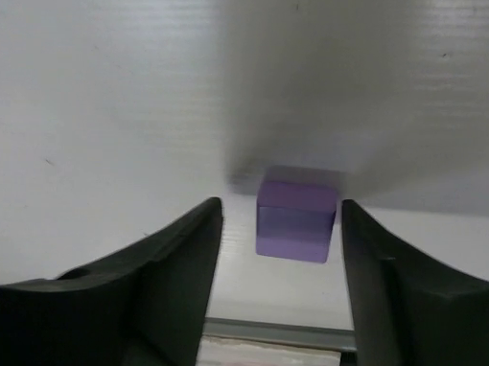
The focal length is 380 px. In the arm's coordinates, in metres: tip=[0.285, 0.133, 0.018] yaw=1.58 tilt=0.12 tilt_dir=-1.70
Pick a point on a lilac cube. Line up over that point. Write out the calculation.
Lilac cube: at (296, 213)
Going straight down, the gripper lands at: (280, 206)
Gap right in the image ≈ 0.008 m
Gap up in the image ≈ 0.008 m
Image right, in the arm's axes = (cos(yaw), sin(yaw)) = (cos(1.58), sin(1.58)) = (-0.009, 1.000)
Image up, in the arm's axes = (-sin(yaw), cos(yaw)) = (-1.000, -0.009)
Move = gap right × image right + gap up × image up = 0.008 × (-0.009, 1.000) + 0.008 × (-1.000, -0.009) = (-0.008, 0.008) m
Goal = tip + move = (0.285, 0.133) + (-0.008, 0.008) = (0.277, 0.141) m
Length of the move = √((-0.008)² + 0.008²) = 0.011 m
Lined up before the move (within 0.02 m)? 0.011 < 0.02, so yes
